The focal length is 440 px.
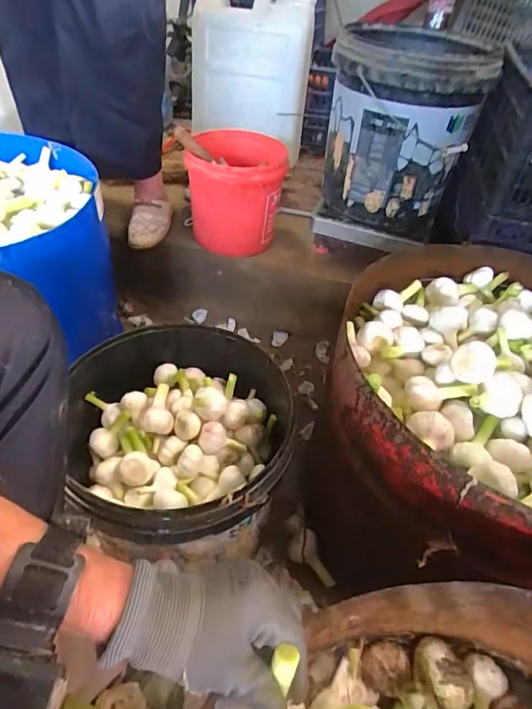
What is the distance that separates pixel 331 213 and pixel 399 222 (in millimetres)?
175

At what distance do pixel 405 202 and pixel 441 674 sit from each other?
0.946 metres

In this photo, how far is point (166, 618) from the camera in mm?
252

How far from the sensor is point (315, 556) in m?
0.823

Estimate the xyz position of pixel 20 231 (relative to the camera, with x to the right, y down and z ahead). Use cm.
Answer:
(-48.5, -24.4, 87.4)

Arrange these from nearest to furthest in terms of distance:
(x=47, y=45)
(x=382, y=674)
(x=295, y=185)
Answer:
(x=382, y=674), (x=47, y=45), (x=295, y=185)

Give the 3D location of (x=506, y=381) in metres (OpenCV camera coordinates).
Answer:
(0.338, 0.038, 0.623)

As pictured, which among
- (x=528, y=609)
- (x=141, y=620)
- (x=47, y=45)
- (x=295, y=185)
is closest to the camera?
(x=141, y=620)

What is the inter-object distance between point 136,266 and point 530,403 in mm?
1099

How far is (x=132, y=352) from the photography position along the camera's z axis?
2.624 ft

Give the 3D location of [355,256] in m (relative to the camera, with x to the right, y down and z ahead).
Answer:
(0.243, -0.265, 1.200)

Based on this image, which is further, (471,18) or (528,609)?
(471,18)

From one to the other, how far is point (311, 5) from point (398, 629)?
4.843 ft

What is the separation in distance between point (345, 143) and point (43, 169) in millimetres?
739

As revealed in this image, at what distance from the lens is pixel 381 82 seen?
0.900m

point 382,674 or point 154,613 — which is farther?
point 382,674

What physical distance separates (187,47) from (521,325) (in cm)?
153.6

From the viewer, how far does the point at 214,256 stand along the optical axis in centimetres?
123.5

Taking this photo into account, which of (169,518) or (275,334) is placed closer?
(169,518)

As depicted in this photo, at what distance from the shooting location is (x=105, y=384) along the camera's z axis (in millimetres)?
804

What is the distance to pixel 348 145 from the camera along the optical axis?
1.046 meters

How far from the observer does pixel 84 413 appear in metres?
0.761

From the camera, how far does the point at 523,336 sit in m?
0.721
